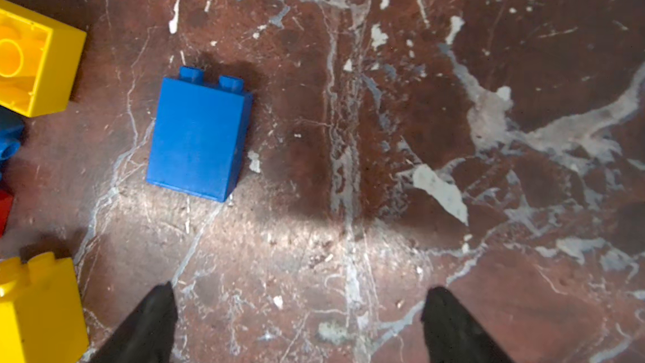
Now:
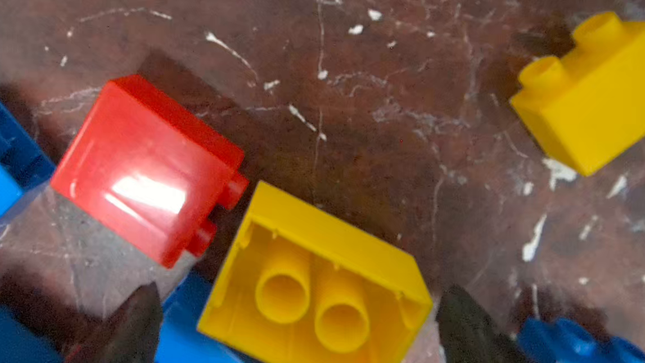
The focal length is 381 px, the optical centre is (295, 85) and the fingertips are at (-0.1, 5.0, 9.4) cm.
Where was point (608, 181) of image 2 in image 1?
out of view
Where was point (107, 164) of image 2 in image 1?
out of view
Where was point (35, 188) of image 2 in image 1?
out of view
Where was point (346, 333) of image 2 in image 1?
[11, 64]
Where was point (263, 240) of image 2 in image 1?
out of view
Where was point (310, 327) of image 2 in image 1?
out of view
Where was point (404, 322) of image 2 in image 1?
[39, 47]
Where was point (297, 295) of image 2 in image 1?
out of view
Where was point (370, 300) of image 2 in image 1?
[22, 39]
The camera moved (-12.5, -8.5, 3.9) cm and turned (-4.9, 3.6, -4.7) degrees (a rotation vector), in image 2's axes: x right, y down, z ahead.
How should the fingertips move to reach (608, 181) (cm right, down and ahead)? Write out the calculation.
Same point in image 1: out of view, so can't triangulate
Depth ≈ 10.6 cm
Right of the camera ≈ 8.8 cm
Down from the camera ≈ 2.5 cm
Offset = (right, down, depth) - fingertips = (8.8, 2.5, 10.6) - (-0.1, 5.0, 9.4) = (8.9, -2.5, 1.2) cm
Would closing now pinch that exact spot? no
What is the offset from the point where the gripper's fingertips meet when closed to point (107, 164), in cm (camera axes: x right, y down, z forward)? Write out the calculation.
Same point in image 1: out of view, so can't triangulate
Depth ≈ 9.7 cm
Right of the camera = (x - centre x) · depth / focal length = (107 - 295) · 9.7 / 381 = -4.8 cm
Down from the camera = (y - centre y) · depth / focal length = (164 - 85) · 9.7 / 381 = 2.0 cm
Offset = (right, down, depth) - fingertips = (-4.8, 2.0, 9.7) - (-0.1, 5.0, 9.4) = (-4.7, -3.0, 0.3) cm
Would closing now pinch that exact spot? no
